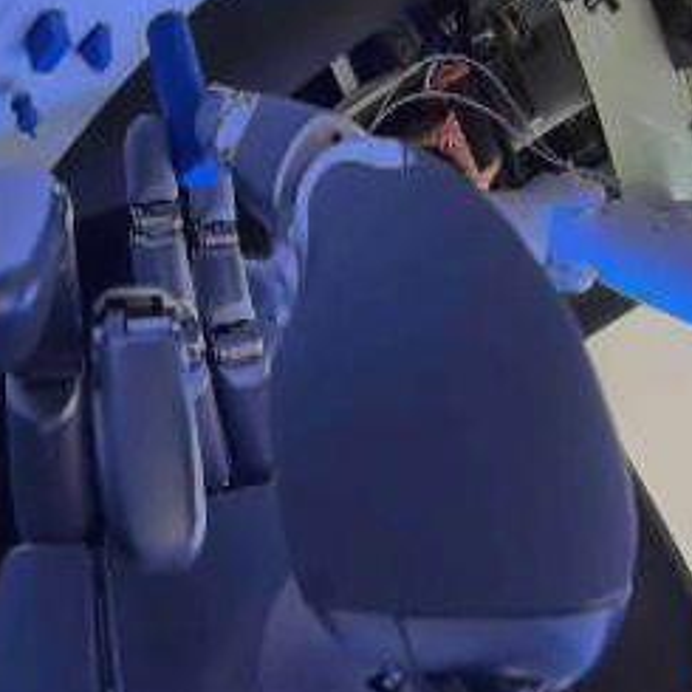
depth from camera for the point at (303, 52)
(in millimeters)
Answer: The camera is 448 mm from the point at (303, 52).
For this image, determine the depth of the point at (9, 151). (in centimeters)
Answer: Maybe 18.8 cm.
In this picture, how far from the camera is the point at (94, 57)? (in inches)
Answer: Approximately 6.1 in.
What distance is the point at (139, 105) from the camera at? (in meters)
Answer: The camera is 0.290 m from the point at (139, 105).
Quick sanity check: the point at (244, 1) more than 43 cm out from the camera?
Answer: nope
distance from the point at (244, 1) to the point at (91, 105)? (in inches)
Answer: Around 5.7 in, point to point.
